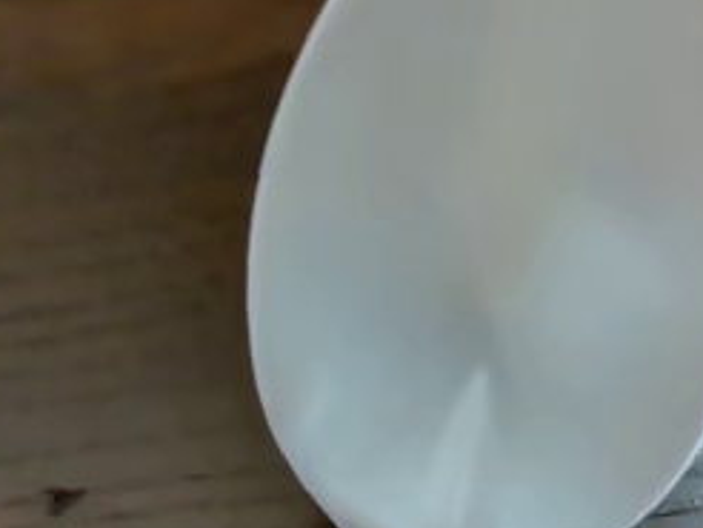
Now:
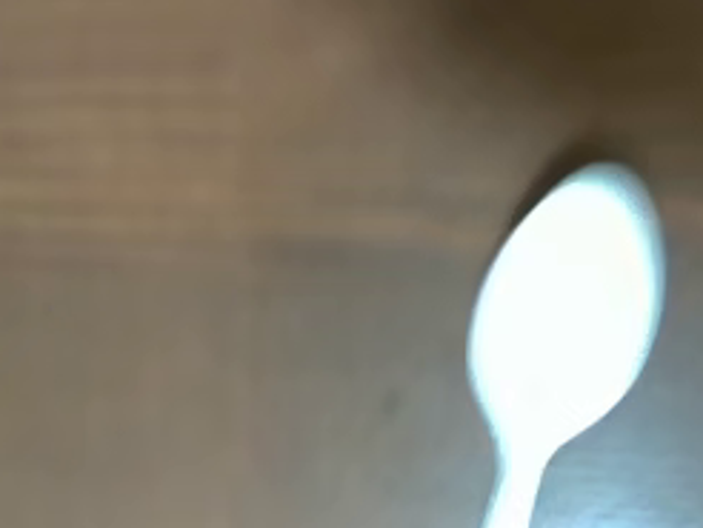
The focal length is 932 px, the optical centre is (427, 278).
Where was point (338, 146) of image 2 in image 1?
out of view
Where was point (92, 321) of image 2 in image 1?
out of view
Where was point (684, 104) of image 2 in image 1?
out of view
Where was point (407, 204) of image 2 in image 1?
out of view
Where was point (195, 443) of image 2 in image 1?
out of view
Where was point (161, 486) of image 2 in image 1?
out of view
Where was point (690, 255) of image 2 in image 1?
out of view
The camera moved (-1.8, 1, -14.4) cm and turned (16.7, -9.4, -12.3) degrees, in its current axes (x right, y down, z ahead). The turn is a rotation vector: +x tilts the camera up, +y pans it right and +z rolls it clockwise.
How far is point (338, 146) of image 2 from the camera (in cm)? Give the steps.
Match in image 1: out of view, so can't triangulate
Estimated depth ~ 22.8 cm
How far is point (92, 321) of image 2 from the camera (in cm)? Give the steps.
Match in image 1: out of view, so can't triangulate
Estimated depth ~ 24.8 cm
